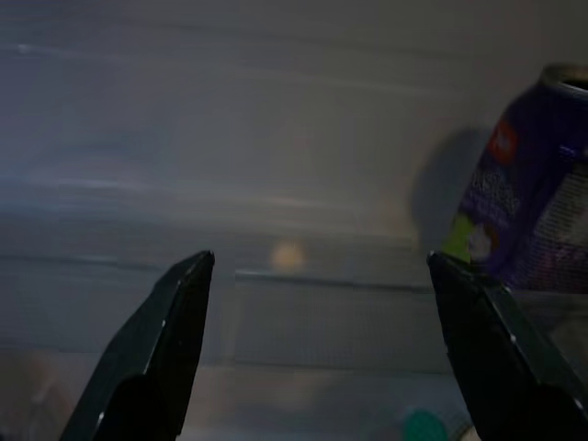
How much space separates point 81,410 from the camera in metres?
0.063

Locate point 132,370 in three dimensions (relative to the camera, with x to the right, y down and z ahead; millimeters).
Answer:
(-28, 26, 64)

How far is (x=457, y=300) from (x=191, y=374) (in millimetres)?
66

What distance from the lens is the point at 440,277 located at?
9.7cm

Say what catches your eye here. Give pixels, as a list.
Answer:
- can (533, 198)
- teal cap (424, 426)

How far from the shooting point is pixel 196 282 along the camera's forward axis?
0.291 ft

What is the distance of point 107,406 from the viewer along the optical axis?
62 millimetres

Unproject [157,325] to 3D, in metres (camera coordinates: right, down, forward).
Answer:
(-0.027, 0.020, 0.072)

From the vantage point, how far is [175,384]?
0.074m

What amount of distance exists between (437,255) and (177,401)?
74 mm

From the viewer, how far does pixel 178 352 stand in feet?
0.251

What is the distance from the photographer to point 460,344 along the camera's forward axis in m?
0.085

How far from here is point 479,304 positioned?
3.09 inches
